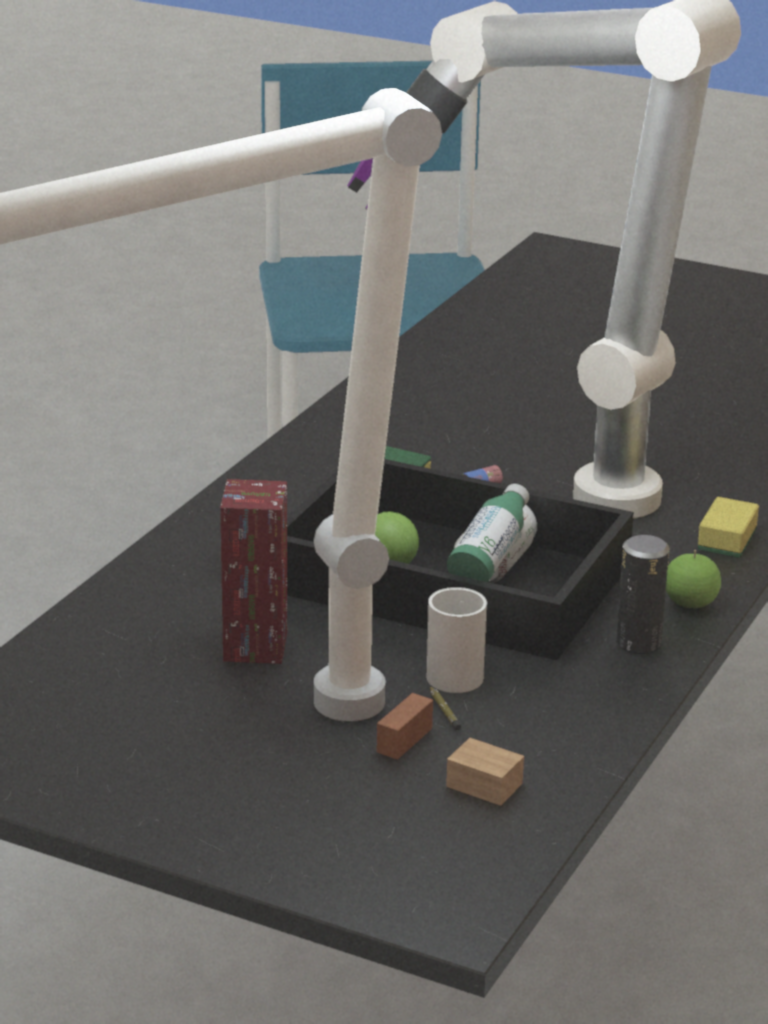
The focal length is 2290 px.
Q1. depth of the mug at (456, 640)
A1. 2.57m.

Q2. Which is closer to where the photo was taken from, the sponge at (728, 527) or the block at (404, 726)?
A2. The block.

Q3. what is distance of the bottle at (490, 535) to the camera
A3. 2.71m.

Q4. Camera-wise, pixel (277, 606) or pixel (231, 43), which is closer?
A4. Pixel (277, 606).

